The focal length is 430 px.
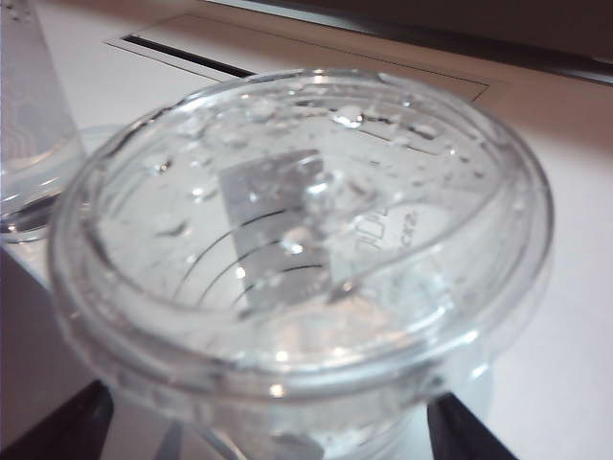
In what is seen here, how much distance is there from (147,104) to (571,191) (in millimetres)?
306

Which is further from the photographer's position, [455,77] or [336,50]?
[336,50]

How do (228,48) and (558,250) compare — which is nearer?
(558,250)

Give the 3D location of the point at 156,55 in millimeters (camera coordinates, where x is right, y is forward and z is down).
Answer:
(-153, 432, -171)

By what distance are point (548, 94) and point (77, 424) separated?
1.159ft

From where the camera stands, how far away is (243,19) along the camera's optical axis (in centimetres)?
49.7

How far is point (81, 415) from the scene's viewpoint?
0.272 ft

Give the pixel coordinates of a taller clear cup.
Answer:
(29,115)

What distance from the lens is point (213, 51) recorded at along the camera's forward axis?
1.415 feet

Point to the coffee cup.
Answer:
[306,241]

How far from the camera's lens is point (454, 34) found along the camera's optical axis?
387mm

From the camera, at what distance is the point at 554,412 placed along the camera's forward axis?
0.504ft

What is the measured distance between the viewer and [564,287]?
0.19 metres

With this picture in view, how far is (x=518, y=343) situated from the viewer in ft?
0.57

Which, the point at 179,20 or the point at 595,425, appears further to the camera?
the point at 179,20

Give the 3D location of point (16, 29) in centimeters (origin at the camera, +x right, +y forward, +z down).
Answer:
(-12.7, 18.6, -8.6)

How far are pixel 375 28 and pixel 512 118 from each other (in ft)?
0.66

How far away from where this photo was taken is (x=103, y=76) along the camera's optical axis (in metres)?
0.40

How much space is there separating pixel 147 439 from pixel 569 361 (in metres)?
0.15
